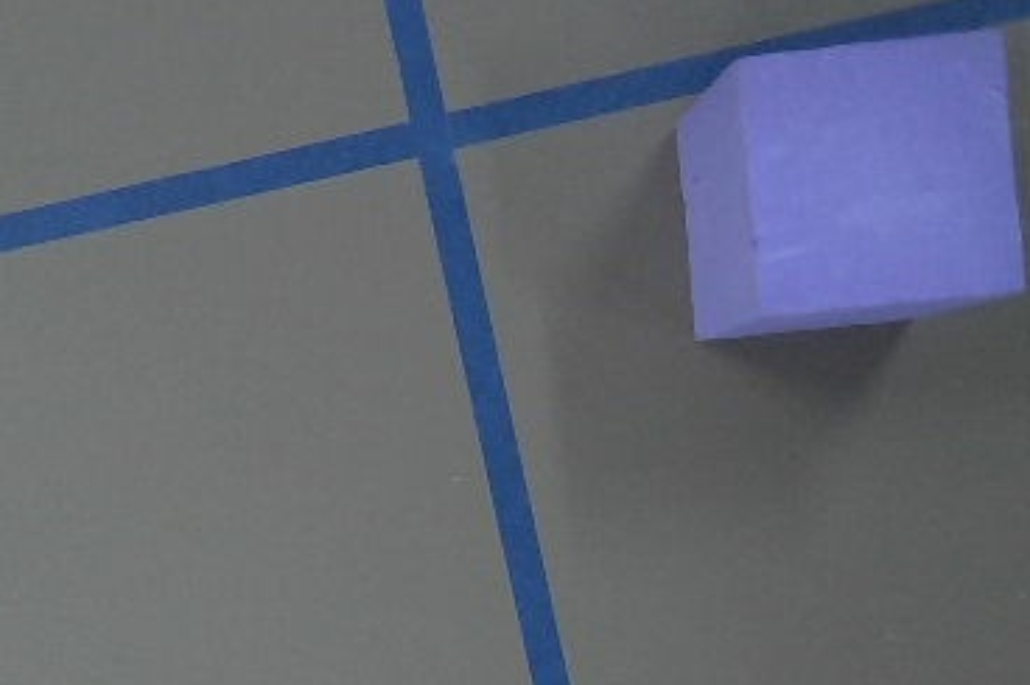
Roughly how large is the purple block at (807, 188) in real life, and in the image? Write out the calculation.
Physical size ≈ 7.7 cm
Edges: (687, 201), (1010, 168)
Size in the image = √((1010 - 687)² + (201 - 168)²) = 325 px
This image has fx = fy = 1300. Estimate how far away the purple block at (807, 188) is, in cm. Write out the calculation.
Distance = focal length · physical size / size in the image = 1300 · 7.7 / 325 = 30.8 cm
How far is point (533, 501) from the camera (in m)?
0.364
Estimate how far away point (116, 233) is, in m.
0.364
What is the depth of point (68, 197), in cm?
36.3
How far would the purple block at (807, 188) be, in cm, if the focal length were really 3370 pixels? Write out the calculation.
Distance = focal length · physical size / size in the image = 3370 · 7.7 / 325 = 79.8 cm
